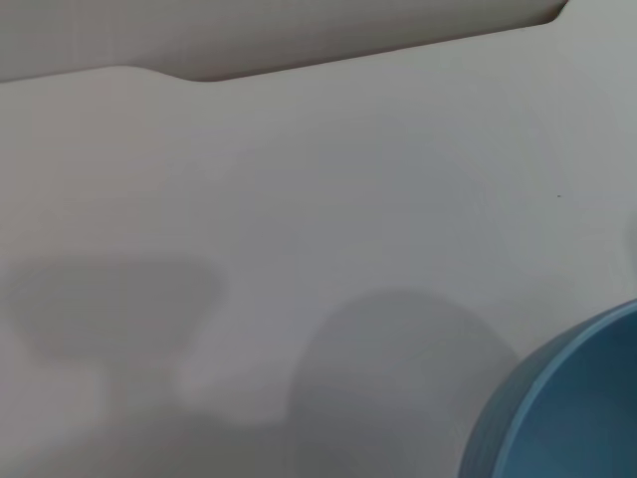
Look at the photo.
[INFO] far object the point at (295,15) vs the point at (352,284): The point at (295,15).
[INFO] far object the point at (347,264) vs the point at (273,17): The point at (273,17).
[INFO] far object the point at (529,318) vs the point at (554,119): The point at (554,119).
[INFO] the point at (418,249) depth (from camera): 0.362 m.
